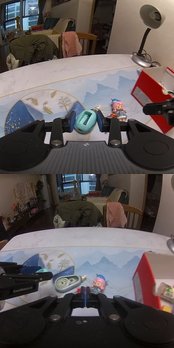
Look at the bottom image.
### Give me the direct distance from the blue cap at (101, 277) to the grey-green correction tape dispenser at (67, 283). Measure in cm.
9.8 cm

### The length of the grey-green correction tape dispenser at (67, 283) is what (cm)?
8.4 cm

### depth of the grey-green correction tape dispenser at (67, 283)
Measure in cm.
28.5 cm

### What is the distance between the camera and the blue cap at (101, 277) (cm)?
27.1 cm

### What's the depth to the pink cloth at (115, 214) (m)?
0.915 m

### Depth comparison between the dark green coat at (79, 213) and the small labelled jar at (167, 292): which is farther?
the dark green coat

